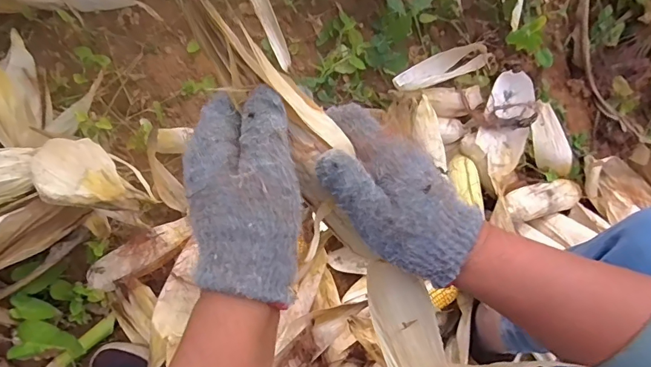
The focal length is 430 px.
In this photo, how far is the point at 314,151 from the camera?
0.946 feet

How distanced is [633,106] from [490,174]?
37.3cm

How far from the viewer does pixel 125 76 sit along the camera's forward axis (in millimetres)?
758

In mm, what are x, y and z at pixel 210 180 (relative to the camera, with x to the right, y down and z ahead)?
(-67, -1, 247)

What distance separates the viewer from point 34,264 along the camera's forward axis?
24.11 inches

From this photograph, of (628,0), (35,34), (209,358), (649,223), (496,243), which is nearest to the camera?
(209,358)

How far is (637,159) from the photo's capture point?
2.814 feet

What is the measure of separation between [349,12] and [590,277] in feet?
2.235

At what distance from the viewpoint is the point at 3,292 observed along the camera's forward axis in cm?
60.9

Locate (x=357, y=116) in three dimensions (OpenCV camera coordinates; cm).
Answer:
(2.2, -4.7, 31.3)

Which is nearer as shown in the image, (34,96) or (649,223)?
(649,223)

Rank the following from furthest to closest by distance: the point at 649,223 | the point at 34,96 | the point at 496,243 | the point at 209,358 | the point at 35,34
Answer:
the point at 35,34, the point at 34,96, the point at 649,223, the point at 496,243, the point at 209,358

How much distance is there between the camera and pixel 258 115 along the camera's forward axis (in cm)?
26.4

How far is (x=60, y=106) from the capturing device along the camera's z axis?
0.716 meters

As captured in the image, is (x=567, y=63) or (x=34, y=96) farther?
(x=567, y=63)

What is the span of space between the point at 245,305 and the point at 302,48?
0.662 meters

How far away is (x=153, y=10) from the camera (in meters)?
0.815

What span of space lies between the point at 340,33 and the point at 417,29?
5.71 inches

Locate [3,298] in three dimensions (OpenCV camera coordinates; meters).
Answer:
(-0.481, 0.172, 0.614)

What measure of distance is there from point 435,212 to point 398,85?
0.525 m

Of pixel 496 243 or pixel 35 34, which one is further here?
pixel 35 34

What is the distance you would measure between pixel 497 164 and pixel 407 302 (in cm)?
50.6

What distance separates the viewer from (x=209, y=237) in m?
0.247
